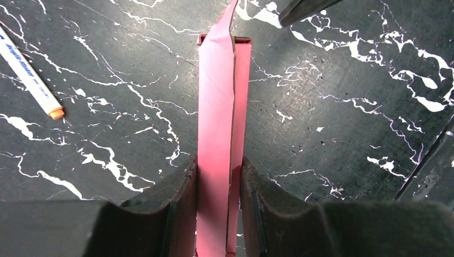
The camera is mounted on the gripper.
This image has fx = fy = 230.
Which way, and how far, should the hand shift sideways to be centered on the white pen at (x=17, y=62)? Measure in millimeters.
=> left by 173 millimeters
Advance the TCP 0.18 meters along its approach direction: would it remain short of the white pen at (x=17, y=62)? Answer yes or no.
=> no
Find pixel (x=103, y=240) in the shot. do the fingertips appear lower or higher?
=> higher
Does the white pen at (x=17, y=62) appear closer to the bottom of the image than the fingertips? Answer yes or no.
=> no
